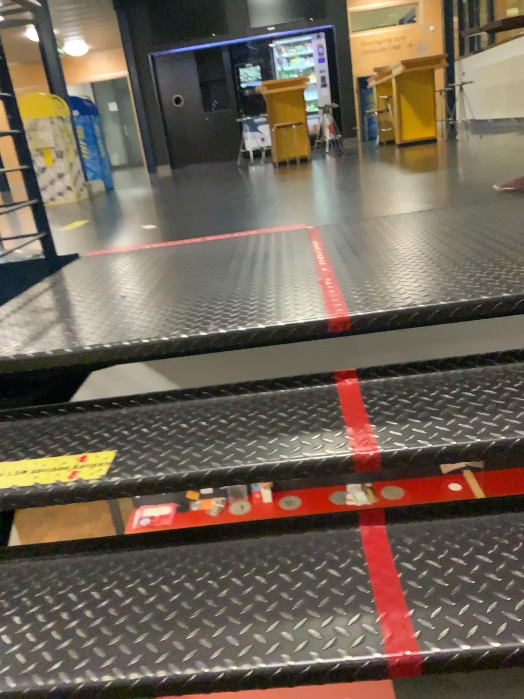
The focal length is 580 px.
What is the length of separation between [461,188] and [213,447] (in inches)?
89.3

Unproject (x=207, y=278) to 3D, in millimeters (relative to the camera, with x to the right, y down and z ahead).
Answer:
(-164, -194, 1783)

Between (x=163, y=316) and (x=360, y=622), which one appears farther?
(x=163, y=316)

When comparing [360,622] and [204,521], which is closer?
[360,622]

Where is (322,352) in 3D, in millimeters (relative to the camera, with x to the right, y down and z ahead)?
(243, 41, 2299)

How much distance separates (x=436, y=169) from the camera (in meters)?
3.59

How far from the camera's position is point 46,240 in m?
2.57

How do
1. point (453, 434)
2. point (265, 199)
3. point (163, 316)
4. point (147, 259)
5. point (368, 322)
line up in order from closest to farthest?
point (453, 434) → point (368, 322) → point (163, 316) → point (147, 259) → point (265, 199)

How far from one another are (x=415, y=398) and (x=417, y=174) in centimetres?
263

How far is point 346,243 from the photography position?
6.47 ft

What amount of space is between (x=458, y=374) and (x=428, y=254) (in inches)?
19.7

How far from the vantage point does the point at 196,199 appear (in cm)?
367

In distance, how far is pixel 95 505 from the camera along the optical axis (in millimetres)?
1162

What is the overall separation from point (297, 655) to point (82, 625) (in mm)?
383

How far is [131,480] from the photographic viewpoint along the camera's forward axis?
1.11m

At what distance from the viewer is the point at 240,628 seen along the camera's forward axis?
3.09ft

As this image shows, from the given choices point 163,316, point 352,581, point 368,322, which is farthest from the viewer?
point 163,316

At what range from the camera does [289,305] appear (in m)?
1.43

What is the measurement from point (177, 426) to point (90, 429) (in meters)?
0.21

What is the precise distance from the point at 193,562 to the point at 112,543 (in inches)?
7.4

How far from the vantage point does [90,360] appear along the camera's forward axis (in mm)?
1364

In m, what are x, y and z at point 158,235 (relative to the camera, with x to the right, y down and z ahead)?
(-0.47, -0.49, 2.64)

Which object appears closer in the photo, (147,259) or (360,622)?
(360,622)
